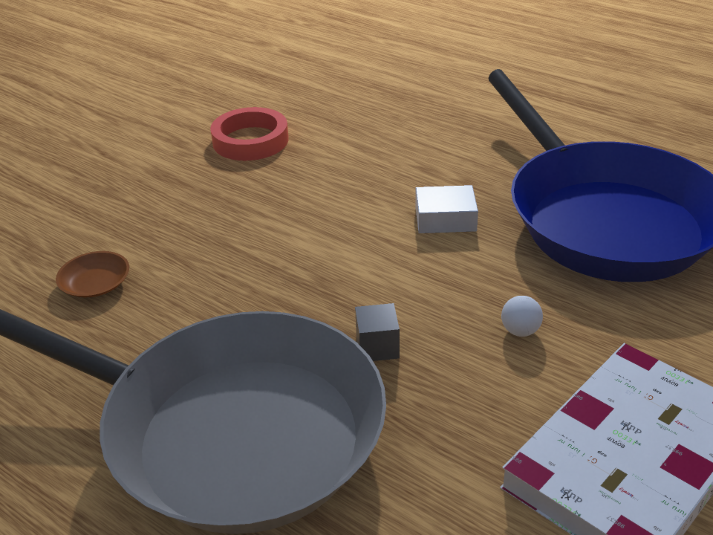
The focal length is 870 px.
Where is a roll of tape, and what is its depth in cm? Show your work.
Location: (249, 146)
Edges: (211, 138), (287, 129)
Apparent span = √((287 − 211)² + (138 − 129)²) = 77 px
True span ≈ 10.0 cm
Depth = focal length × true span ÷ apparent span = 870 × 10.0 ÷ 77 = 113.0 cm
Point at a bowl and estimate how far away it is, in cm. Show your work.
Location: (93, 273)
Edges: (57, 274), (127, 274)
Apparent span = 127 − 57 = 70 px
True span ≈ 7.4 cm
Depth = focal length × true span ÷ apparent span = 870 × 7.4 ÷ 70 = 92.0 cm
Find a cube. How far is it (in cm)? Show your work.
Location: (378, 331)
Edges: (375, 304), (380, 359)
Apparent span = √((380 − 375)² + (359 − 304)²) = 55 px
True span ≈ 5.3 cm
Depth = focal length × true span ÷ apparent span = 870 × 5.3 ÷ 55 = 83.8 cm
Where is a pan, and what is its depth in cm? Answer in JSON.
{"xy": [232, 416], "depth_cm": 77.9}
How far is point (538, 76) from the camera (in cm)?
129.7
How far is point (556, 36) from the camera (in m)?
1.410
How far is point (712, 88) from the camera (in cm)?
124.8
